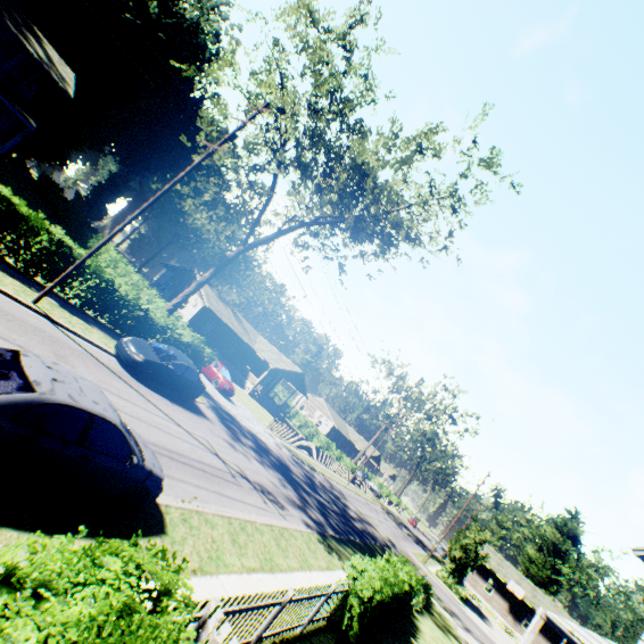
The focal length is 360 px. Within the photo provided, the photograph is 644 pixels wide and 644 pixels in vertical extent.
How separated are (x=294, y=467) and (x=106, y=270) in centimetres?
1785

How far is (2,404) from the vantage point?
5.03 metres

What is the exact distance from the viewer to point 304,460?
1314 inches

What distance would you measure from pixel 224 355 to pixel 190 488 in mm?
36571

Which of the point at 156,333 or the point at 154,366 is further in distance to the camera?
the point at 156,333

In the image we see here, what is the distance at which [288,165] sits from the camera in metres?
23.2

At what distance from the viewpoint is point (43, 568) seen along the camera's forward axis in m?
3.03

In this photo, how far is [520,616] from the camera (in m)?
42.8

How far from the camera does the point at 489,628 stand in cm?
3564

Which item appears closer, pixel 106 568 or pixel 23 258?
pixel 106 568

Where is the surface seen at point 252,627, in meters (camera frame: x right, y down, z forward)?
(-1.23, 5.40, 6.45)

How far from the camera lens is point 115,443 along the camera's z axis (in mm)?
6507

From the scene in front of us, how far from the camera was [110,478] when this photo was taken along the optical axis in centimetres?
655

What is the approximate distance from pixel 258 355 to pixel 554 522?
2069 inches

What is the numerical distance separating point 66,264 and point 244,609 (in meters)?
15.9

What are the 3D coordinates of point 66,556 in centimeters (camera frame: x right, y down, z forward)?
(-209, 193, 305)

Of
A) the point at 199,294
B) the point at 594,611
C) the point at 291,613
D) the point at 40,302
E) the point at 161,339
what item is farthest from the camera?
the point at 594,611

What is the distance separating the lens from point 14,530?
5.11 m

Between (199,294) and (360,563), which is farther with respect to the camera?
(199,294)

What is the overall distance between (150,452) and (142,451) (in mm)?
476

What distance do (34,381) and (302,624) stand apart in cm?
781

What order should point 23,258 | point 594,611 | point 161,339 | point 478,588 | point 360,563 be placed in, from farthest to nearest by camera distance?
point 594,611, point 478,588, point 161,339, point 23,258, point 360,563

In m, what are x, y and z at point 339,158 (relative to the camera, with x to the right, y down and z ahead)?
(0.99, -8.88, 19.86)
